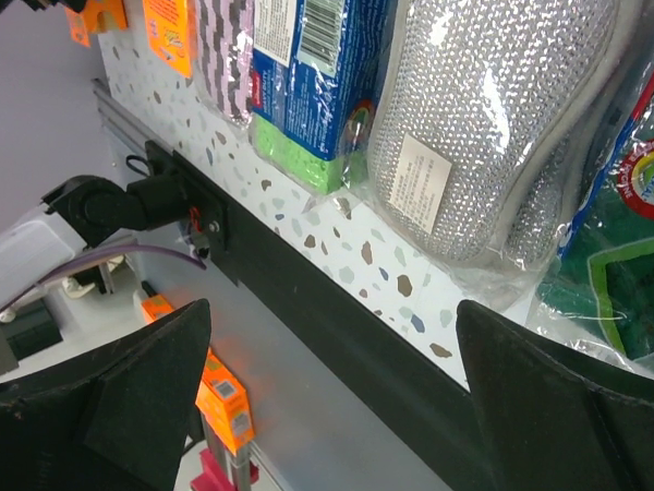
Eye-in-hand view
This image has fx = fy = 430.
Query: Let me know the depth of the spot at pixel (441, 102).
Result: 17.8 cm
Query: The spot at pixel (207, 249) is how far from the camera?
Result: 58.2 cm
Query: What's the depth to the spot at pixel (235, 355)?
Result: 66.7 cm
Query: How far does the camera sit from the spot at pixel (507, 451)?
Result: 10.2 cm
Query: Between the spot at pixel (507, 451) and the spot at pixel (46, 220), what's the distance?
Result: 48.2 cm
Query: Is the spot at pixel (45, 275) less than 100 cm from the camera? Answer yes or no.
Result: yes
